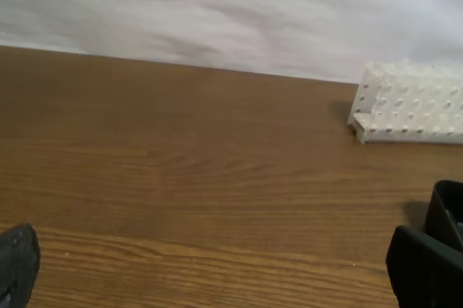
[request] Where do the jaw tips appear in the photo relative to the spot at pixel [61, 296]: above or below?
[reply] In the photo, the jaw tips are above the spot at pixel [61, 296].
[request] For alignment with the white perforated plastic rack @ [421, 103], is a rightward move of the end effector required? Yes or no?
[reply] yes
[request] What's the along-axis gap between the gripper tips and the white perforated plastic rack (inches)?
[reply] 13.3 inches or so.
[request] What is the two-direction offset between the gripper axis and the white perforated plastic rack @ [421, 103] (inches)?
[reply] Shift 9.9 inches right and 4.3 inches down.
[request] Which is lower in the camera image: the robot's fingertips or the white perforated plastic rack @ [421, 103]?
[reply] In the camera image, the robot's fingertips appear lower than the white perforated plastic rack @ [421, 103].
